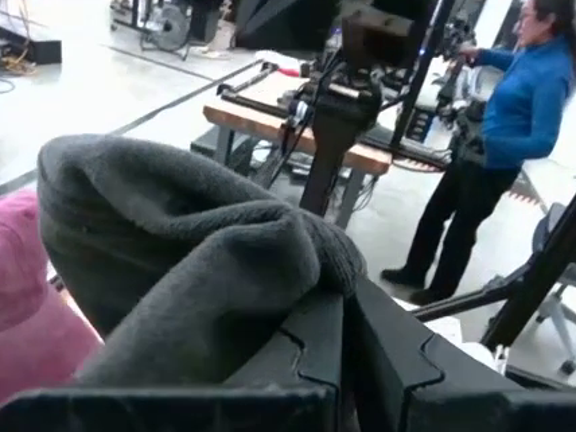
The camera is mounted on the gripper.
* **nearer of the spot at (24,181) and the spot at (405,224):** the spot at (24,181)
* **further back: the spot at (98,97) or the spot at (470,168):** the spot at (98,97)
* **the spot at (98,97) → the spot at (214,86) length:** 1.29 m
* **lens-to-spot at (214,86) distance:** 4.76 m
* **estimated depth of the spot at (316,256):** 0.10 m
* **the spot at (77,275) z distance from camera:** 0.12 m
